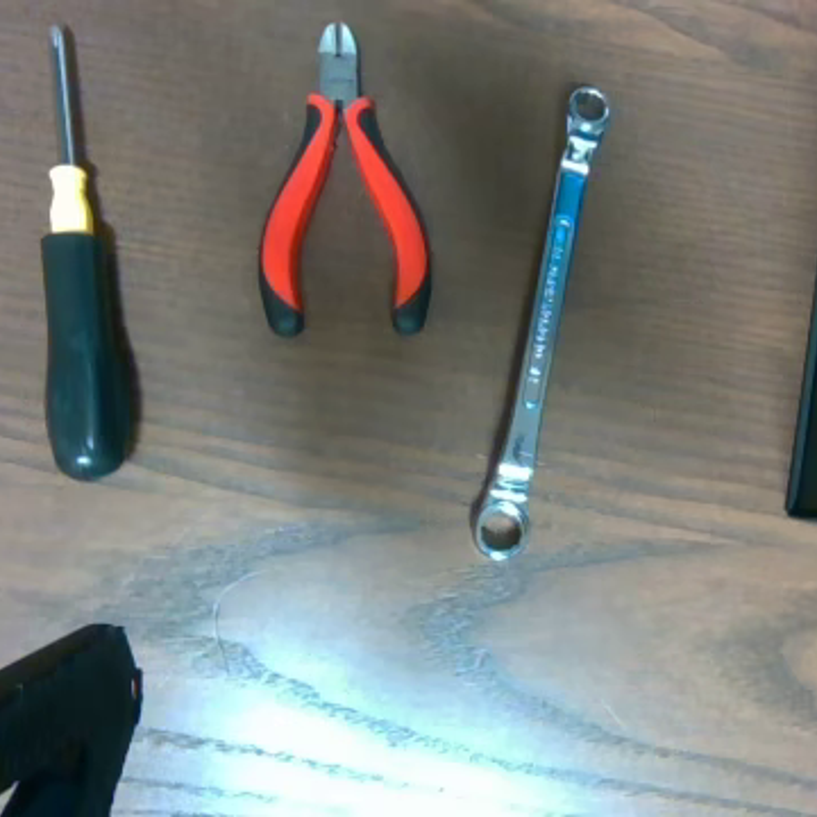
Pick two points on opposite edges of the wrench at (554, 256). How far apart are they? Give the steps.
Physical size: about 16.8 cm
Edges: (494, 559), (589, 87)
Apparent size = sqrt((589 - 494)^2 + (559 - 87)^2) = 481 px
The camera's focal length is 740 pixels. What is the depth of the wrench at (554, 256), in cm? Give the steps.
Depth = focal length * physical size / apparent size = 740 * 16.8 / 481 = 25.8 cm
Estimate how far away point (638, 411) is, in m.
0.26
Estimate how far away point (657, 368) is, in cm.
26.3
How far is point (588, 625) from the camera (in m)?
0.25
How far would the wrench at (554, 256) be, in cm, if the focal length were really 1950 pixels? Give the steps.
Depth = focal length * physical size / apparent size = 1950 * 16.8 / 481 = 68.1 cm
